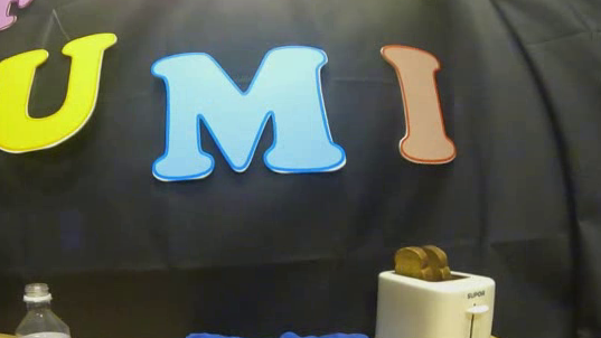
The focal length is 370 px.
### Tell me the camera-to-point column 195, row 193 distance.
Approximately 0.678 m.

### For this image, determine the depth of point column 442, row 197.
I'd estimate 0.782 m.

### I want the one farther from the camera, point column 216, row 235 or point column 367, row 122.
Farther: point column 367, row 122

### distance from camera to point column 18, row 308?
It's 0.544 m away.

